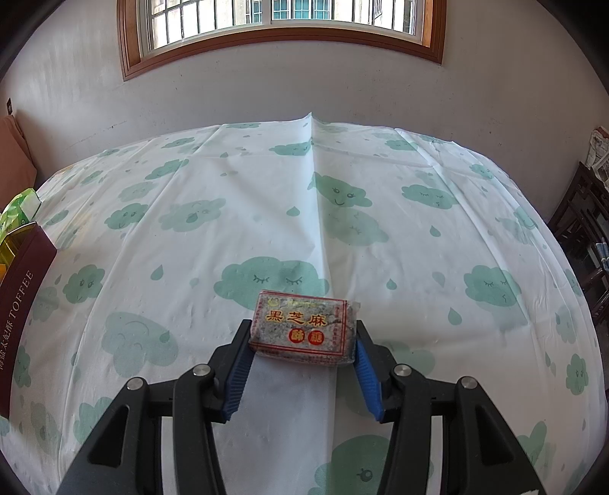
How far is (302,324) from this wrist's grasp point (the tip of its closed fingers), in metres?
0.025

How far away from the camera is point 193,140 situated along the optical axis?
33.9 cm

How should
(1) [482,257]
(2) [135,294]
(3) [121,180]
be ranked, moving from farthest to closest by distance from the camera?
1. (3) [121,180]
2. (1) [482,257]
3. (2) [135,294]

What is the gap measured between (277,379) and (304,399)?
0.70 inches

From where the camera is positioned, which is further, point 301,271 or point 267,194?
point 267,194

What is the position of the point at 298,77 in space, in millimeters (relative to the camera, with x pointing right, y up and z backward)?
(-3, 790, -766)

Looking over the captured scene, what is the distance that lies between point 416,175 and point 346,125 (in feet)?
0.629

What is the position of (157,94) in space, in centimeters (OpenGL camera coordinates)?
(-71.5, 84.8, -77.8)

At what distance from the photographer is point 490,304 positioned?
0.439 ft

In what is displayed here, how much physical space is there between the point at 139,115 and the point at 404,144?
1302 mm

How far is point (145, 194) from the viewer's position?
229 millimetres

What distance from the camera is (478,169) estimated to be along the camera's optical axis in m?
0.291

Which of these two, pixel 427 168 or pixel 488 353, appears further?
pixel 427 168

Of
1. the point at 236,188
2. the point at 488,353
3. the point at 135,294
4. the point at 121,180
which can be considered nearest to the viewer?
the point at 488,353

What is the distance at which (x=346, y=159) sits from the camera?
0.266 meters

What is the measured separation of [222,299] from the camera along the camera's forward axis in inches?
5.59

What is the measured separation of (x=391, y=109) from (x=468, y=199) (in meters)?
0.887

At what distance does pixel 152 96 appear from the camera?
30.80 inches

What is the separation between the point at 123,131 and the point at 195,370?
1510mm

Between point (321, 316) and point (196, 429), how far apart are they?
74 mm

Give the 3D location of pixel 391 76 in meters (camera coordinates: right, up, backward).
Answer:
(0.399, 0.806, -0.713)

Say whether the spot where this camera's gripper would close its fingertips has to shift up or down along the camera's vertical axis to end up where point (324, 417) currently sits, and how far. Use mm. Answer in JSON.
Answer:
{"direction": "down", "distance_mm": 40}

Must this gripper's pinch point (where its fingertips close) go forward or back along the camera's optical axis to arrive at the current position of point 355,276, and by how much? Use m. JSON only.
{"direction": "forward", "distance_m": 0.024}

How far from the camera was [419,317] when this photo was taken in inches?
5.21

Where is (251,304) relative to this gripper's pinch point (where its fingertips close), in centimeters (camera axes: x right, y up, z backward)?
(-3.0, 1.1, -1.1)

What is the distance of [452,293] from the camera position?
0.143m
